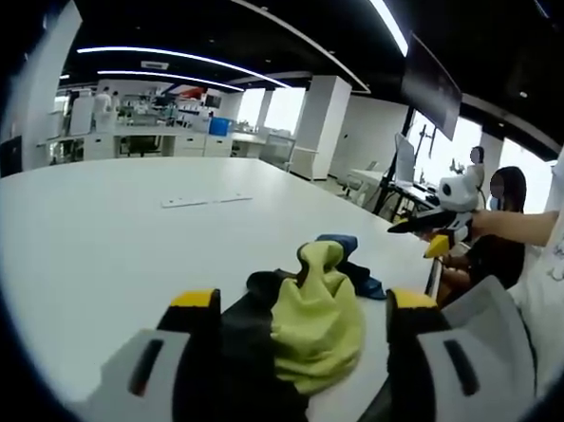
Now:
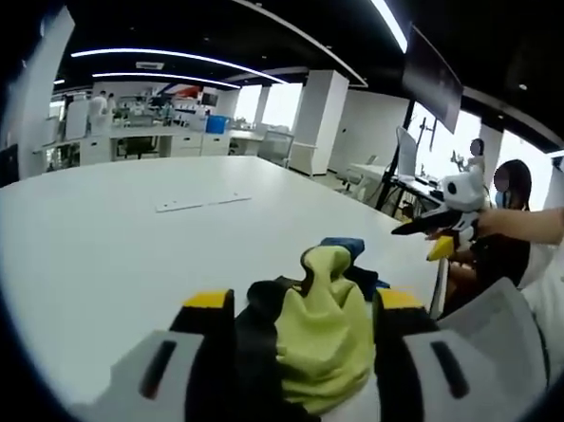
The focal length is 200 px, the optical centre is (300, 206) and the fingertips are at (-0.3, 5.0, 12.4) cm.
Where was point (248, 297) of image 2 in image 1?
[247, 285]
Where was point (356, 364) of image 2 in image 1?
[345, 348]
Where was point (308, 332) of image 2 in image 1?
[301, 316]
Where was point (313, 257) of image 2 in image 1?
[309, 250]
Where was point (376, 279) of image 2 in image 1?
[368, 275]
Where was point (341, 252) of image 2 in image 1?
[334, 246]
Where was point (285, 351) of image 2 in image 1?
[279, 331]
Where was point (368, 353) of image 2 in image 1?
[357, 337]
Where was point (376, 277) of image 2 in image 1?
[368, 273]
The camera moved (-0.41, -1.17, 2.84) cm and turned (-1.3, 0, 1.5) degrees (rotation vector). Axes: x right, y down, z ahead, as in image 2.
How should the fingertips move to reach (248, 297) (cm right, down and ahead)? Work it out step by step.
Match in image 1: (247, 285)
Lens distortion: too large to triangulate
Depth ≈ 25.5 cm
Right of the camera ≈ -7.3 cm
Down from the camera ≈ 12.8 cm
From the fingertips = (right, down, depth) - fingertips = (-7.3, 12.8, 25.5) - (-0.3, 5.0, 12.4) = (-7.0, 7.8, 13.1) cm
Between the fingers? no
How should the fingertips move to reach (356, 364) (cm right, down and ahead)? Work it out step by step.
Match in image 1: (345, 348)
Lens distortion: too large to triangulate
Depth ≈ 16.8 cm
Right of the camera ≈ 6.4 cm
Down from the camera ≈ 18.0 cm
From the fingertips = (right, down, depth) - fingertips = (6.4, 18.0, 16.8) - (-0.3, 5.0, 12.4) = (6.7, 13.0, 4.4) cm
Between the fingers? no
